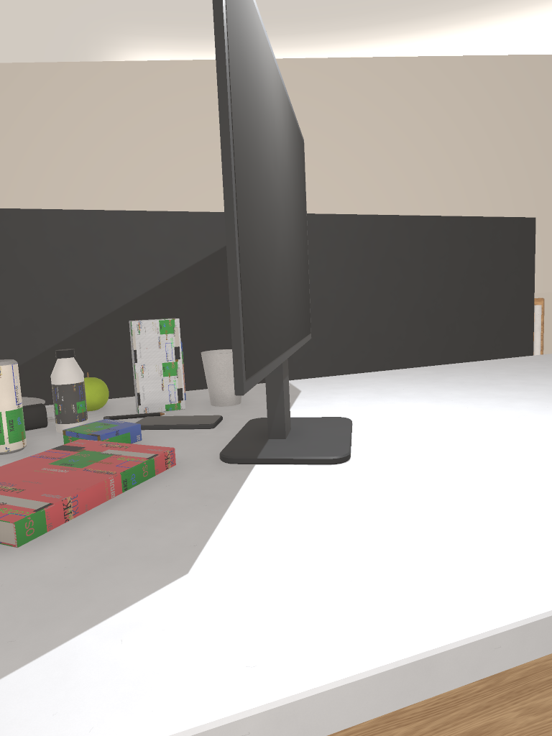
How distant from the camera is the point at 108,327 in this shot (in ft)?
4.238

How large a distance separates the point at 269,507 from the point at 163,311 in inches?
36.23

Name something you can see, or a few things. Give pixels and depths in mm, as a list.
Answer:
- bottle (68, 392): 850 mm
- monitor (266, 244): 545 mm

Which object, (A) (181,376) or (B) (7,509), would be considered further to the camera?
(A) (181,376)

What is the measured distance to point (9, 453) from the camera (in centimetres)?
74.3

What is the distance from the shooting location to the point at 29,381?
4.073 feet

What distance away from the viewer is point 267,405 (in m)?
0.715

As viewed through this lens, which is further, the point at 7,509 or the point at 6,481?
the point at 6,481

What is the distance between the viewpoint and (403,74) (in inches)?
137.83

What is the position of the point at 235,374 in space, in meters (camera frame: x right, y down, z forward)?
(-0.034, 0.005, 0.426)

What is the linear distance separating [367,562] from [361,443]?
331 millimetres

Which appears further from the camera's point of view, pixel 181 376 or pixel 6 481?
pixel 181 376

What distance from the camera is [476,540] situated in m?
0.420

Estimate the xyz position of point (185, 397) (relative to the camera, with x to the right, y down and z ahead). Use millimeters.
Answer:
(-195, 63, 1111)

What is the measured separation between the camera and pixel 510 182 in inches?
143.43

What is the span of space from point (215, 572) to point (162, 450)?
0.913 feet

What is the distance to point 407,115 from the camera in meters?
3.536

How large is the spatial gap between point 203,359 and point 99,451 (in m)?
0.396
